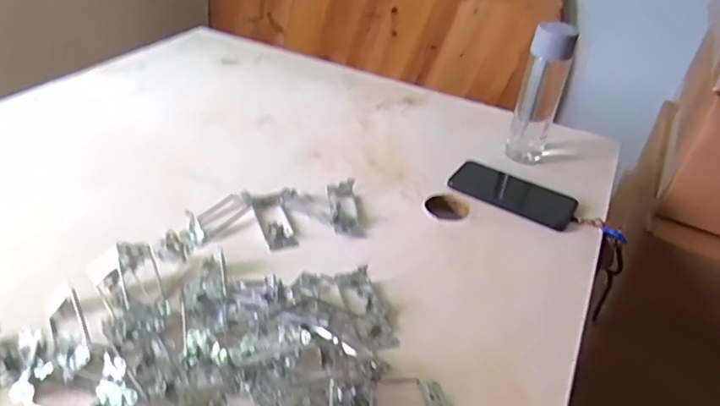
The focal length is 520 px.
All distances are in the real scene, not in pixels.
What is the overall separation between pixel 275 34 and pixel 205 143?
3.376 feet

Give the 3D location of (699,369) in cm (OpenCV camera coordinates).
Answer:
(62.0, 30.4, 95.9)

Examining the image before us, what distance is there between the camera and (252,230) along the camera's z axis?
0.630 m

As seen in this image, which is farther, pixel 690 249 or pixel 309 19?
pixel 309 19

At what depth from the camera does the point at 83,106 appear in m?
0.805

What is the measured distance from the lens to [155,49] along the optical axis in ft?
3.417

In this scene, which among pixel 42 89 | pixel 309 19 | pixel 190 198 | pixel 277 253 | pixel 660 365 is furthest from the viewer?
pixel 309 19

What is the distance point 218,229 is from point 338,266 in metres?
0.154

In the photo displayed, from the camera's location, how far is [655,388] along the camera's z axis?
103.6 cm

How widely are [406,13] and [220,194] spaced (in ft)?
3.507

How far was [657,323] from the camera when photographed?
0.953 metres

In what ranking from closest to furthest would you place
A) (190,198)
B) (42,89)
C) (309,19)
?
(190,198), (42,89), (309,19)

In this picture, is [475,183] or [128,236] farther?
[475,183]

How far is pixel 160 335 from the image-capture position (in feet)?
1.551

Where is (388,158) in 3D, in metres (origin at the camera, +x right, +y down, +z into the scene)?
(0.042, -0.065, 0.770)

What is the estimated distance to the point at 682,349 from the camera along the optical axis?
37.56 inches

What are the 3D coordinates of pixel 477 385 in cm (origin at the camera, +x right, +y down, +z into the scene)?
(10.6, 16.5, 47.5)

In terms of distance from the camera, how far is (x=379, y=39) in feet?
5.224

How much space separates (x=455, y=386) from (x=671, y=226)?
532 millimetres

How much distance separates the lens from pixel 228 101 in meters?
0.857

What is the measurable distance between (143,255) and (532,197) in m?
0.502

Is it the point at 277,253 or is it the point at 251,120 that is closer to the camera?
the point at 277,253

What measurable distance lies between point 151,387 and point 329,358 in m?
0.149
